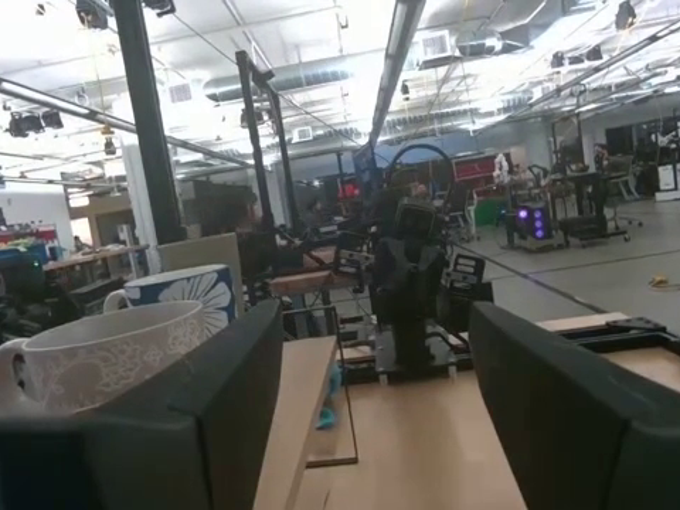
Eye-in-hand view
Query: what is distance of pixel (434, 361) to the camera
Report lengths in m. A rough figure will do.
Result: 0.73 metres
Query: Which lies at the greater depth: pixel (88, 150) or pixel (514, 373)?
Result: pixel (88, 150)
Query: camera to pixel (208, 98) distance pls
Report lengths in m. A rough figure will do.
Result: 4.58 metres
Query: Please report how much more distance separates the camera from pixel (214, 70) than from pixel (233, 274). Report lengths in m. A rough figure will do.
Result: 3.96 metres
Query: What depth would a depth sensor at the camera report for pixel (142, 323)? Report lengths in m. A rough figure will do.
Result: 0.32 metres
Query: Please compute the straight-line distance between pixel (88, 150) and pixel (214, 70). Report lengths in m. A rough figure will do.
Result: 1.61 metres
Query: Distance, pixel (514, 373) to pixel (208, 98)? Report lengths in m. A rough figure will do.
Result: 4.96 metres
